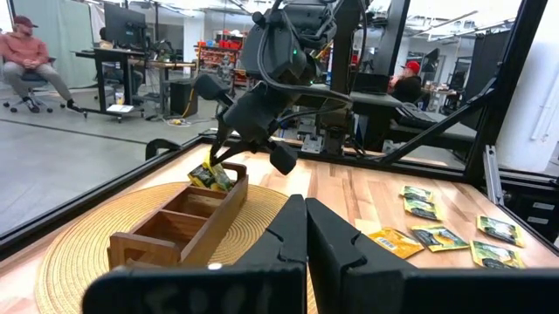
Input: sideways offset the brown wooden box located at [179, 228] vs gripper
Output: 14.1 cm left or so.
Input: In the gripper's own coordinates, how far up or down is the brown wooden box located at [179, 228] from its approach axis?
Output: Shift 15.0 cm down.
